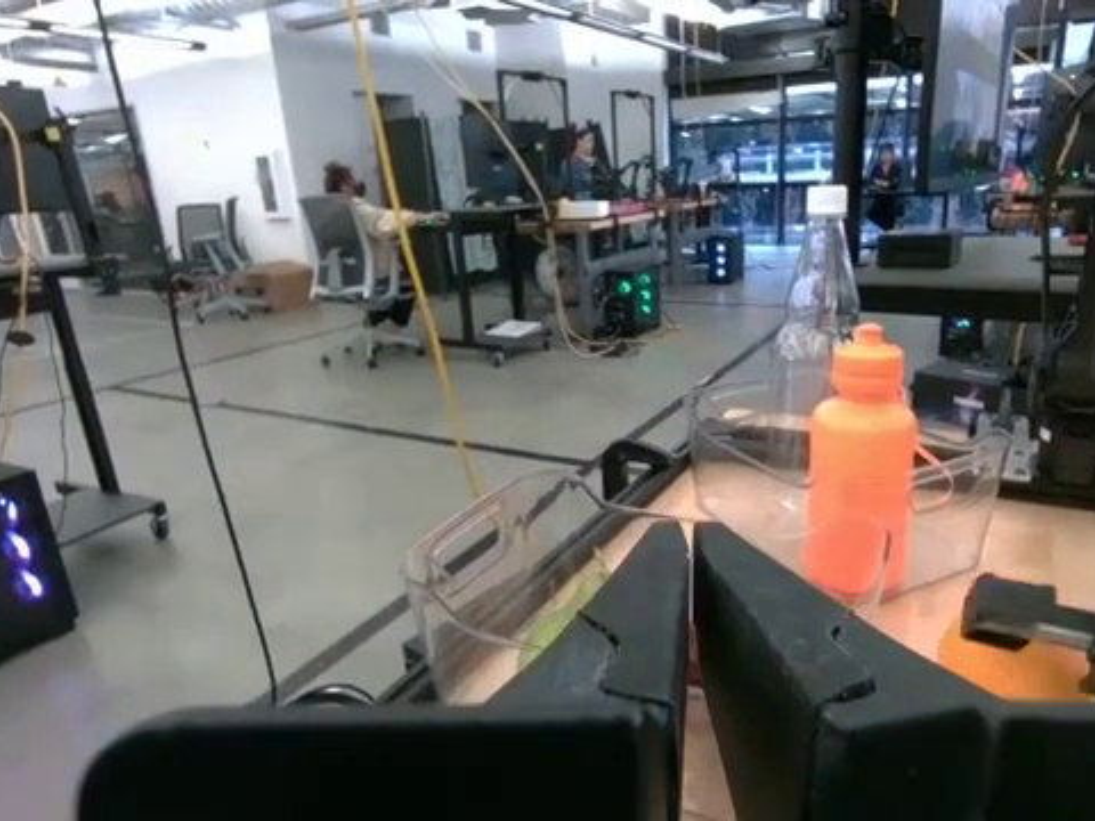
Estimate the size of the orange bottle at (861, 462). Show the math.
Physical size ≈ 19.3 cm
Edge pixels: (855, 596), (868, 325)
Size in the image = √((868 - 855)² + (596 - 325)²) = 271 px
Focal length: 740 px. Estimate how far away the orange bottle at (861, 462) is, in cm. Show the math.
Depth = focal length · physical size / size in the image = 740 · 19.3 / 271 = 52.7 cm
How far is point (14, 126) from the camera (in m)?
2.07
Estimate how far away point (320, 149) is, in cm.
579.2
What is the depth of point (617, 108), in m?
5.53
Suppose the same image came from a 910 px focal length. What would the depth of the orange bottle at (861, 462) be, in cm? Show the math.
Depth = focal length · physical size / size in the image = 910 · 19.3 / 271 = 64.8 cm
